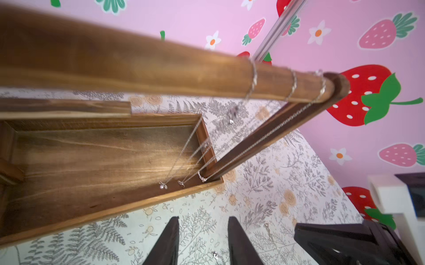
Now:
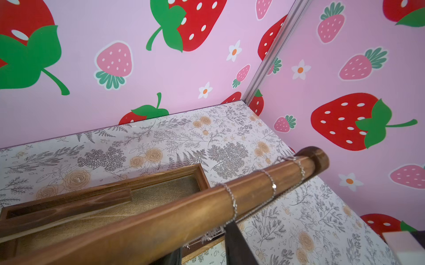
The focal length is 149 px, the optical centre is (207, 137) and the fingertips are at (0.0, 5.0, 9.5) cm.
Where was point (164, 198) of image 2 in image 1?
[162, 141]
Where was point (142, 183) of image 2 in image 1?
[140, 121]
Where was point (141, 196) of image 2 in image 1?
[139, 134]
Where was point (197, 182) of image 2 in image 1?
[196, 132]
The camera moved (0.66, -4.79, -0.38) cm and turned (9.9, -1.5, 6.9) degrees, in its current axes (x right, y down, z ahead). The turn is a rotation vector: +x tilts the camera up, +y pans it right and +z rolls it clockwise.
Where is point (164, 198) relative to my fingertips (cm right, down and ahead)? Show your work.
In image 1: (162, 141)
Lens distortion: small, but non-square pixels can throw off triangulation
Depth by eye ≈ 29.6 cm
Right of the camera ≈ -8.5 cm
Down from the camera ≈ 11.4 cm
From the fingertips = (right, down, depth) - fingertips = (-8.5, 11.4, 29.6) - (0.0, 5.0, 9.5) = (-8.5, 6.4, 20.1) cm
Would the fingertips close on that exact spot? no
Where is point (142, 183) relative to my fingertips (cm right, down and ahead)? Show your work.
In image 1: (140, 121)
Lens distortion: small, but non-square pixels can throw off triangulation
Depth by eye ≈ 28.6 cm
Right of the camera ≈ -12.5 cm
Down from the camera ≈ 8.2 cm
From the fingertips = (right, down, depth) - fingertips = (-12.5, 8.2, 28.6) - (0.0, 5.0, 9.5) = (-12.5, 3.2, 19.1) cm
Would the fingertips close on that exact spot? no
